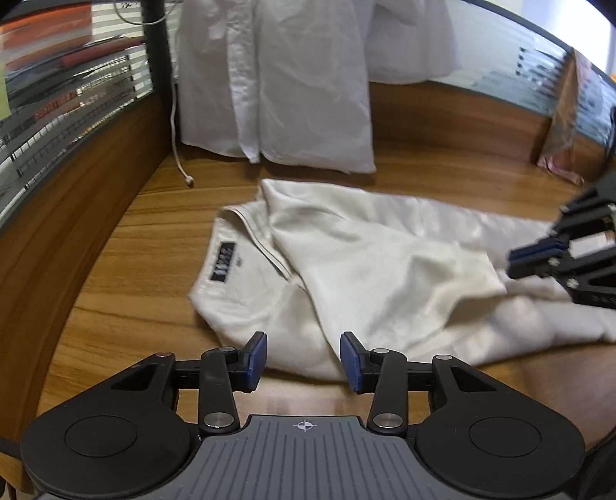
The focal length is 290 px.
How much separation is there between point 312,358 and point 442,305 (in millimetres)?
120

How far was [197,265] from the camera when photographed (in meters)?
0.279

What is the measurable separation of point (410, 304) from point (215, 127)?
401mm

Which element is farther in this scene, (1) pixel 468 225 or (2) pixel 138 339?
(1) pixel 468 225

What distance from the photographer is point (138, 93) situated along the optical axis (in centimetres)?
36.9

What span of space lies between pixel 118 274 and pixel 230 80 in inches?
13.22

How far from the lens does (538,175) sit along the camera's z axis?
480 millimetres

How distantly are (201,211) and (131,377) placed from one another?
30.2 cm

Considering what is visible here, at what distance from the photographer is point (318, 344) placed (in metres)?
0.206

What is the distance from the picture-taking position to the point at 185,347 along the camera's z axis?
0.709 feet

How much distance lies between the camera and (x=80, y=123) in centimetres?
25.4

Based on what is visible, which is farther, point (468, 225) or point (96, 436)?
point (468, 225)

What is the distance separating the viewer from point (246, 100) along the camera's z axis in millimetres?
364

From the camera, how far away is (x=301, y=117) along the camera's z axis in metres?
0.358

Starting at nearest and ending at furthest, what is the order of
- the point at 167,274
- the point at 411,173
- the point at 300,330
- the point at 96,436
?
the point at 96,436 < the point at 300,330 < the point at 167,274 < the point at 411,173

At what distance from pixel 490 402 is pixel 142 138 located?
511 mm

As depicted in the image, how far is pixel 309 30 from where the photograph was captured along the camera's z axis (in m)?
0.287

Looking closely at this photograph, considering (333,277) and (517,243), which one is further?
(517,243)

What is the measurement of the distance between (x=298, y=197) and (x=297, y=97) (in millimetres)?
161

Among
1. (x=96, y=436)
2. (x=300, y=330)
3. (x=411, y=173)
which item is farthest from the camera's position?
(x=411, y=173)

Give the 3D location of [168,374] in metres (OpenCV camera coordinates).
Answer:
(-0.040, 0.032, 0.073)

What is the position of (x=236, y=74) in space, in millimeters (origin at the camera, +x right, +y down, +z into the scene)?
(-103, -285, 348)

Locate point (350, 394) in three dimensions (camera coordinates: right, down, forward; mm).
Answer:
(33, 94, 193)
